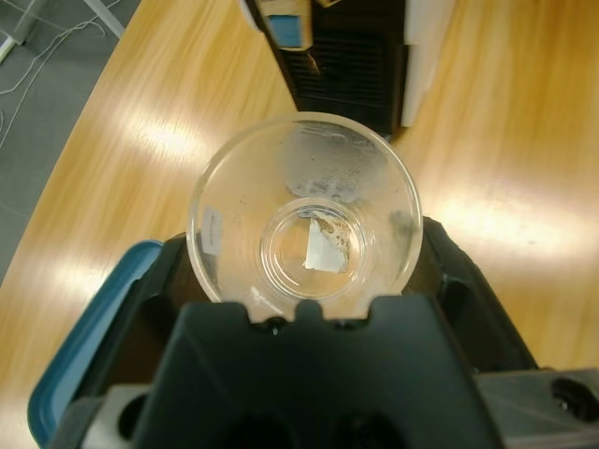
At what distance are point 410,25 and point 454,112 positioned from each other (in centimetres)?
13.4

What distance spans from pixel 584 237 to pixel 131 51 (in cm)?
54.1

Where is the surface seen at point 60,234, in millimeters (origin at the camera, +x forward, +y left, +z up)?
(332, 296, 10)

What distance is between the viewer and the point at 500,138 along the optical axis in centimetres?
23.3

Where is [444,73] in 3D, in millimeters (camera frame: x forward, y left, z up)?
(257, -129, 157)

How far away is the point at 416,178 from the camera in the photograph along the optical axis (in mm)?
243

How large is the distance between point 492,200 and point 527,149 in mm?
53

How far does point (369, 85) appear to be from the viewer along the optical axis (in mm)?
188

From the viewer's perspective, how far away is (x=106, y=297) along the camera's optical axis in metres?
0.289

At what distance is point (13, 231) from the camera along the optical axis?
4.889 ft

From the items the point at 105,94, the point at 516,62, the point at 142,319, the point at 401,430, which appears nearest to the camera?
the point at 401,430

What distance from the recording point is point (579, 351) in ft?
0.620

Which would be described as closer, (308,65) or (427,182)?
(308,65)

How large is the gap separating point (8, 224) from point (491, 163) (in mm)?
2227

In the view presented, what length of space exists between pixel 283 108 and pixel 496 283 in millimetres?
255

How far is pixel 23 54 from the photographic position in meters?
1.858

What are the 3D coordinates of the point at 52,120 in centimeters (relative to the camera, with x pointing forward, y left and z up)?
(159.9, 148.8, 72.1)

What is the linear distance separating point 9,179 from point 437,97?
232.1 cm

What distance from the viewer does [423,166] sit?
24.3cm

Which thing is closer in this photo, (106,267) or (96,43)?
(106,267)

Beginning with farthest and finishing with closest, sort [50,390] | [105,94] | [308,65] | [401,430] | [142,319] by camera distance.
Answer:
[105,94]
[50,390]
[308,65]
[142,319]
[401,430]

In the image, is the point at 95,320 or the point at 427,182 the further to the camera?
the point at 95,320

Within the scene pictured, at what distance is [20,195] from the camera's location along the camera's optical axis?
1537 mm
